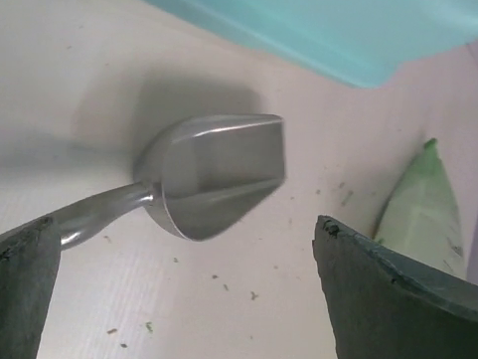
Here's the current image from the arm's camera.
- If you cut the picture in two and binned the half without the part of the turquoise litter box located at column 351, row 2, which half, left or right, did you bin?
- left
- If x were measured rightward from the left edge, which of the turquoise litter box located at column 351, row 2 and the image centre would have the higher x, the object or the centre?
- the object
